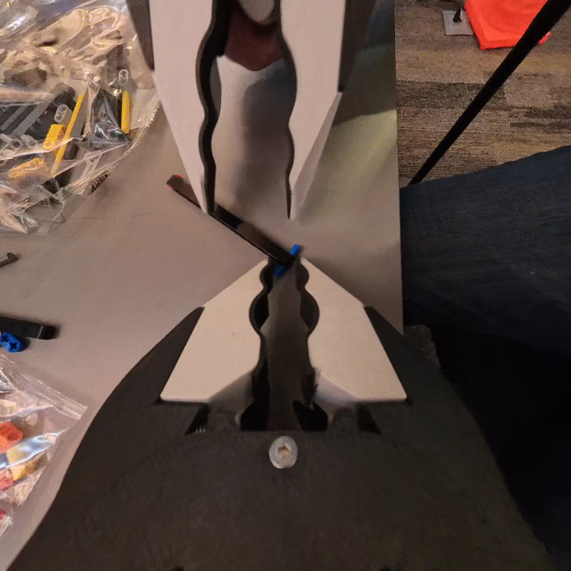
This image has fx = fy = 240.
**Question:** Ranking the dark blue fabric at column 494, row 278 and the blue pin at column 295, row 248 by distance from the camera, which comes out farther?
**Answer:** dark blue fabric

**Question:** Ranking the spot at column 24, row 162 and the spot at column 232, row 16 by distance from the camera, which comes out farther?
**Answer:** spot at column 24, row 162

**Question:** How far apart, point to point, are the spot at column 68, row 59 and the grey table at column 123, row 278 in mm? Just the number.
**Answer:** 147

